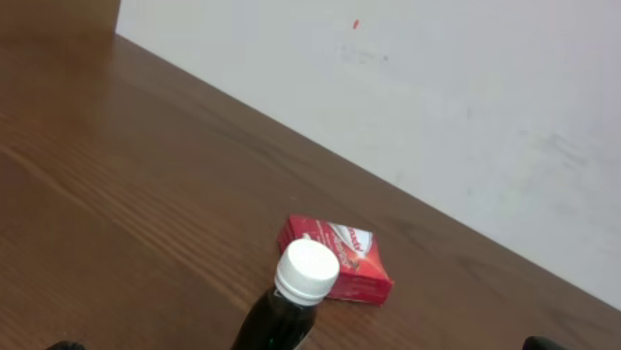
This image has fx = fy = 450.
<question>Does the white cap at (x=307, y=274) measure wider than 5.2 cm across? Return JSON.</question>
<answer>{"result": false}</answer>
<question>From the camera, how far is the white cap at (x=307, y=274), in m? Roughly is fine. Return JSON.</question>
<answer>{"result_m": 0.22}</answer>
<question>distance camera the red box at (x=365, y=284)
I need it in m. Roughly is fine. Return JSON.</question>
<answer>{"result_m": 0.38}</answer>
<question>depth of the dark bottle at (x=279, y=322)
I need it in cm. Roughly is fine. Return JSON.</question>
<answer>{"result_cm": 23}</answer>
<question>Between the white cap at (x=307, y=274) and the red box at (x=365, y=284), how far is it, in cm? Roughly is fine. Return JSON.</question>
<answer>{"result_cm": 17}</answer>
